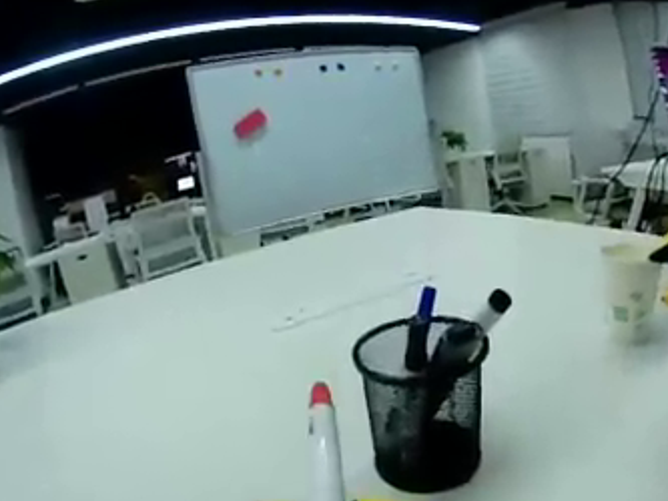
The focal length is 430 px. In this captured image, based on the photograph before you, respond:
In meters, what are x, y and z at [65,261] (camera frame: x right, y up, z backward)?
(-1.941, -0.031, -2.620)

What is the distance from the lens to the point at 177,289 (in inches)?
36.81

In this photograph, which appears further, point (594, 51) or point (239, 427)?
point (594, 51)

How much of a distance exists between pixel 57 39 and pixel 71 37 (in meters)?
0.140

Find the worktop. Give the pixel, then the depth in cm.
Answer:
(129, 431), 38.3 cm

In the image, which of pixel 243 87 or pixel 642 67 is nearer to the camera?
pixel 243 87

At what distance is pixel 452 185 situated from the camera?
13.883 feet

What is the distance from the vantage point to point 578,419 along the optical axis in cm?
28.0

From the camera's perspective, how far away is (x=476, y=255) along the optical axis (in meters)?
0.762

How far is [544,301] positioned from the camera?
0.510m

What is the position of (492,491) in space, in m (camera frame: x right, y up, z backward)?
(0.108, -0.159, -0.235)

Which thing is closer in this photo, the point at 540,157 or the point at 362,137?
the point at 362,137

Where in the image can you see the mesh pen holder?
(420, 403)

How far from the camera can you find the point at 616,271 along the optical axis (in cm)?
35.1

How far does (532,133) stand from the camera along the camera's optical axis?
4.880 metres

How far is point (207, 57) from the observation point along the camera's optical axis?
16.008ft

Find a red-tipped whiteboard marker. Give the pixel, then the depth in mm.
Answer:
(319,471), 127 mm

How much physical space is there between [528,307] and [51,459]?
0.602 meters

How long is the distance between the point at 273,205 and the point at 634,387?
1244 millimetres

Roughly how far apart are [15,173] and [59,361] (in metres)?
5.155
